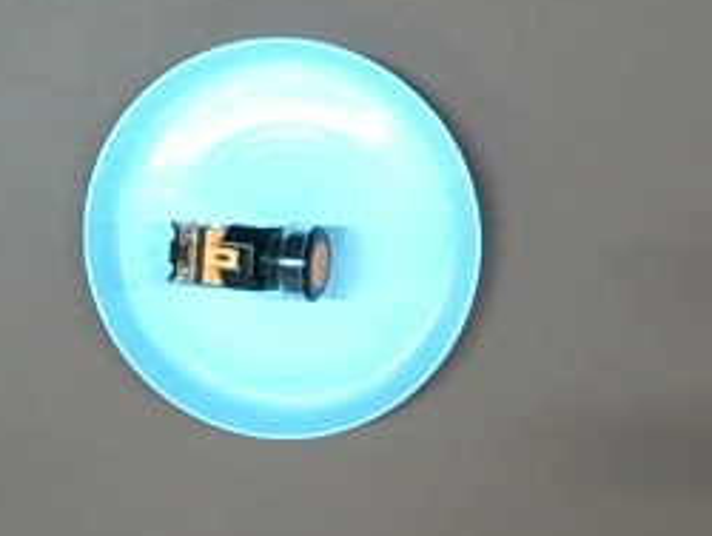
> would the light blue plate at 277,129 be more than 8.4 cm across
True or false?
True
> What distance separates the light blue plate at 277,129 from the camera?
52.0 cm
